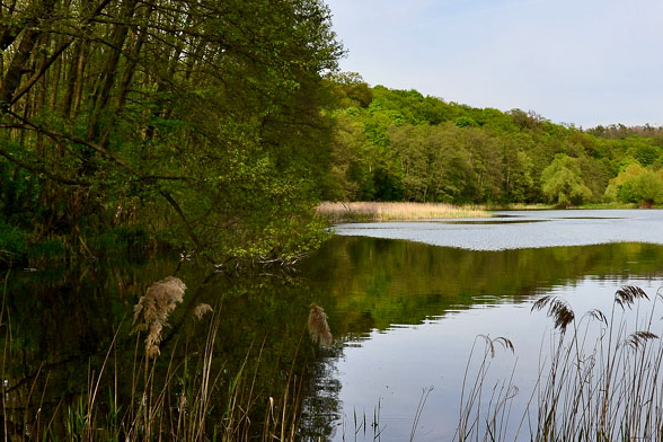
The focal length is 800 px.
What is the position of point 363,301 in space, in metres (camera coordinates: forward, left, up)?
(16.65, -0.70, -1.65)

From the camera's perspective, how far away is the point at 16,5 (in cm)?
1382

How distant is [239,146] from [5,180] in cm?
708

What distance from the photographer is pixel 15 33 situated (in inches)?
537

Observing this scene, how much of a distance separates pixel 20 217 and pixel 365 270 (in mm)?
8873

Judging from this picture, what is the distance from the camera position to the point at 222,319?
43.3 ft

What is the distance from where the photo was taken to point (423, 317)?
46.8ft

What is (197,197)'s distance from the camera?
15.1 meters

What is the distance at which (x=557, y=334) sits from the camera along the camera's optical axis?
11.9 meters

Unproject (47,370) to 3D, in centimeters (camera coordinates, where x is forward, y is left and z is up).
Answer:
(980, 319, -169)

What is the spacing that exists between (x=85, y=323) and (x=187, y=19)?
7203mm

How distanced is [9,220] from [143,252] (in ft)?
17.7

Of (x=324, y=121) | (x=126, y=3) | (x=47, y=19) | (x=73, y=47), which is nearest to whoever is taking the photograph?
(x=47, y=19)

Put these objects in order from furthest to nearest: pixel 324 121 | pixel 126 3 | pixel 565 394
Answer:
pixel 324 121, pixel 126 3, pixel 565 394

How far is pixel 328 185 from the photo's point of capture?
43031mm

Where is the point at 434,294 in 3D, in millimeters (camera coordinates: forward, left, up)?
(17365, -2261, -1596)

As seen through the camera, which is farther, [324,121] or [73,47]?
[324,121]

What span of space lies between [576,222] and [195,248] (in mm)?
43171

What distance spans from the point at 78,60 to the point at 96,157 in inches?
334

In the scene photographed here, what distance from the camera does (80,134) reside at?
18.6 m

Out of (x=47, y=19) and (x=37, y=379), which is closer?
(x=37, y=379)

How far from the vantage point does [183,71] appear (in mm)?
24886
